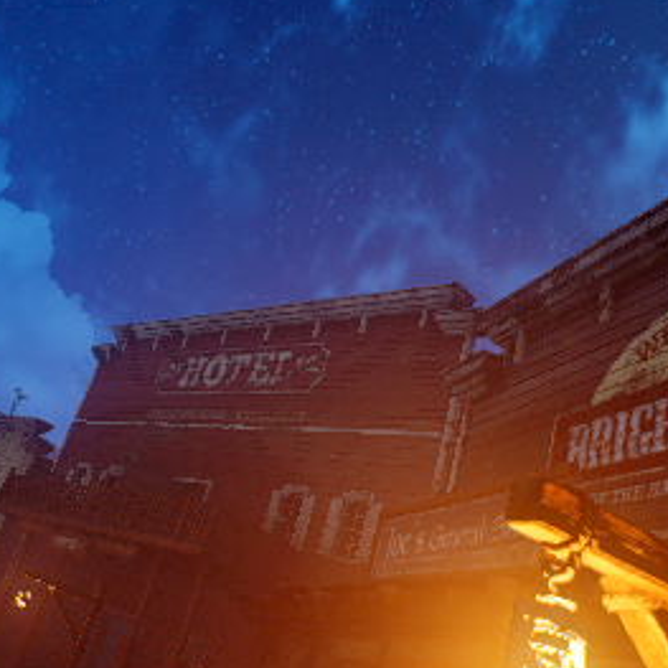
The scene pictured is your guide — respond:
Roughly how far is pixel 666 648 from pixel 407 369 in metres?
18.5

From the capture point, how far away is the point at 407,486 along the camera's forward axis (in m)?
19.6

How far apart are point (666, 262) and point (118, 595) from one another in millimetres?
18446

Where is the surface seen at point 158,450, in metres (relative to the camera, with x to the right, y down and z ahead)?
(-5.72, 3.70, 25.83)

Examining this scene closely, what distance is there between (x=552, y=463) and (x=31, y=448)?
78.5 feet

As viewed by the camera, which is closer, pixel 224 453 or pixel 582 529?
pixel 582 529

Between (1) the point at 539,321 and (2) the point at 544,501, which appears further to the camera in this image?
(1) the point at 539,321

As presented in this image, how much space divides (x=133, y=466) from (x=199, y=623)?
6.58m

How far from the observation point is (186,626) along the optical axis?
1764 cm

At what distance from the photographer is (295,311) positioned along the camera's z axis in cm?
2467

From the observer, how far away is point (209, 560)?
59.9 feet

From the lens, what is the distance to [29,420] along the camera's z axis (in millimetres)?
31121

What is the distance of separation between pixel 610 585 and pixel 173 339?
26.5 m

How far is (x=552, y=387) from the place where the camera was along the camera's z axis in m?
12.0

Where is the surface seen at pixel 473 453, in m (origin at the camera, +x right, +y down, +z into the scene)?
(1.96, 1.75, 13.30)

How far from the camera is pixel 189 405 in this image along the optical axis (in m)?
26.0

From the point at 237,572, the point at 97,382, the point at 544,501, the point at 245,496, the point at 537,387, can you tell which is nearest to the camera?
the point at 544,501

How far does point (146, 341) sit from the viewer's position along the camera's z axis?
1164 inches

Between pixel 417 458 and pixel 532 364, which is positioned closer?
pixel 532 364

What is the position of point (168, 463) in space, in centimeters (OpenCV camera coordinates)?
(-525, 398, 2519)

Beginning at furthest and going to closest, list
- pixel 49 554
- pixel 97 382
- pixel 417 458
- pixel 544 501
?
1. pixel 97 382
2. pixel 49 554
3. pixel 417 458
4. pixel 544 501

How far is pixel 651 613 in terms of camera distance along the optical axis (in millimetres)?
2844

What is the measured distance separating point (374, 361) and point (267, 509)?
473 cm
